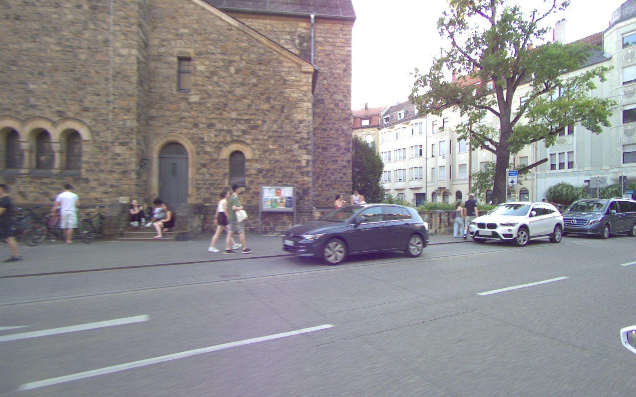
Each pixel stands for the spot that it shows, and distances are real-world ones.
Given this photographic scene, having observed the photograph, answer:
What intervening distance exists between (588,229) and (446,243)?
865cm

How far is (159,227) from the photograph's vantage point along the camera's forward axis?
11462mm

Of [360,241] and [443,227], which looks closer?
[360,241]

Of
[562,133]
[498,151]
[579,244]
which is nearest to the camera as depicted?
[579,244]

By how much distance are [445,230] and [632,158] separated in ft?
92.9

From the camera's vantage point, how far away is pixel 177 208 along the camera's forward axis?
11.1m

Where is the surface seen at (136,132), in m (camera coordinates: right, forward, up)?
(-6.98, 12.39, 2.51)

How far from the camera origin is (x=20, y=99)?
1165 centimetres

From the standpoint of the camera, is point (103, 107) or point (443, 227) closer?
point (103, 107)

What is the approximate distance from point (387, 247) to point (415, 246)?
1101 millimetres

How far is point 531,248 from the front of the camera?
1058 centimetres

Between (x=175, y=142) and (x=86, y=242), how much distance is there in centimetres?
515

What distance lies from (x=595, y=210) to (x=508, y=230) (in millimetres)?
7188

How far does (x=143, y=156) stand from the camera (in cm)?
1278

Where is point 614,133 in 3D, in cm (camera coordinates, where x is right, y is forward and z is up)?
(2851, 3161, 633)

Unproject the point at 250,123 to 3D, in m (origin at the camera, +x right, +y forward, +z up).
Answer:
(-2.90, 13.49, 3.08)

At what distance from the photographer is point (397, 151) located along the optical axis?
57.8 meters

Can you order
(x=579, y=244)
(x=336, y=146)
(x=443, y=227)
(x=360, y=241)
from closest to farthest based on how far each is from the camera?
(x=360, y=241) < (x=579, y=244) < (x=443, y=227) < (x=336, y=146)

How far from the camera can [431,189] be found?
51.9 m

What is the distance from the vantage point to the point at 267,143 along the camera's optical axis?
13.5 m

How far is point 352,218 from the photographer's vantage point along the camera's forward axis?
8.11 m

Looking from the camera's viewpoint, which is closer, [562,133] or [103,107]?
[103,107]

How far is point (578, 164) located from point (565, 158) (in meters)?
1.46
